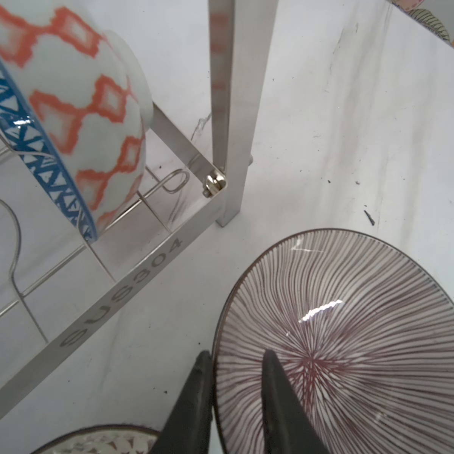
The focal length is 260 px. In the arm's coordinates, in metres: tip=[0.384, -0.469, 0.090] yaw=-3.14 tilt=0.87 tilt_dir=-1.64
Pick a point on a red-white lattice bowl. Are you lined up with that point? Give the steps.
Red-white lattice bowl: pixel (83, 98)
Going straight down, the gripper lands at: (232, 362)
Offset right in the image ≈ -0.054 m
Offset up in the image ≈ 0.077 m
Image right, in the arm's axes = (cos(yaw), sin(yaw)) = (cos(-3.14), sin(-3.14)) = (-1.000, -0.002)
Image up, in the arm's axes = (-sin(yaw), cos(yaw)) = (0.002, -1.000)
Move = offset right × image right + offset up × image up = -0.054 × (-1.000, -0.002) + 0.077 × (0.002, -1.000) = (0.054, -0.077) m
New position = tip + move = (0.384, -0.469) + (0.054, -0.077) = (0.438, -0.546) m
Length of the move = √(0.054² + (-0.077)²) = 0.094 m
Lined up (within 0.02 m)? 0.094 ≥ 0.02, so no
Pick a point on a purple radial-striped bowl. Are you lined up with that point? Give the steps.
Purple radial-striped bowl: pixel (370, 334)
Going straight down, the gripper lands at: (232, 362)
Offset right in the image ≈ 0.075 m
Offset up in the image ≈ 0.011 m
Image right, in the arm's axes = (cos(yaw), sin(yaw)) = (cos(-3.14), sin(-3.14)) = (-1.000, -0.002)
Image up, in the arm's axes = (-sin(yaw), cos(yaw)) = (0.002, -1.000)
Move = offset right × image right + offset up × image up = 0.075 × (-1.000, -0.002) + 0.011 × (0.002, -1.000) = (-0.075, -0.011) m
New position = tip + move = (0.384, -0.469) + (-0.075, -0.011) = (0.309, -0.480) m
Length of the move = √((-0.075)² + (-0.011)²) = 0.076 m
Lined up (within 0.02 m)? 0.076 ≥ 0.02, so no
